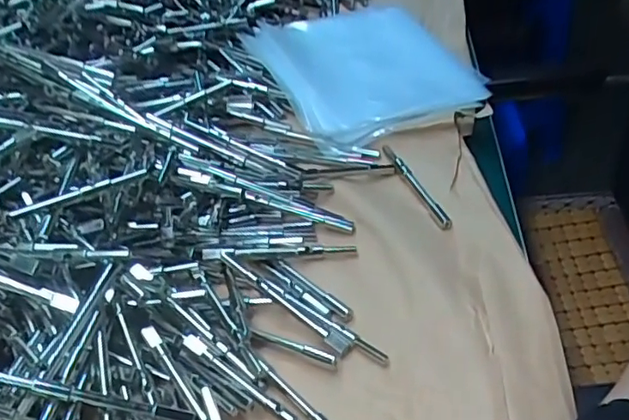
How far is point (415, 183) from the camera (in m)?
0.48
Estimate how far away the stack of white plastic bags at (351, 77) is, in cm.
61.3
